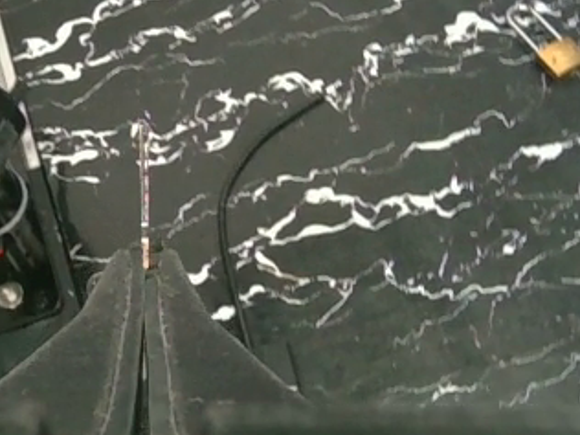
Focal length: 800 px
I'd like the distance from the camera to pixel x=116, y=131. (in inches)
approximately 24.4 in
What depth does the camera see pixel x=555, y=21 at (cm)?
approximately 65.8 cm
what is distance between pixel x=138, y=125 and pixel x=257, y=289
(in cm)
approximately 16.9 cm
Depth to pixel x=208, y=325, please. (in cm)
approximately 10.5 cm
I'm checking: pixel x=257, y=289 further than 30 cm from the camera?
yes
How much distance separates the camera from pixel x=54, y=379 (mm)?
approximately 84 mm
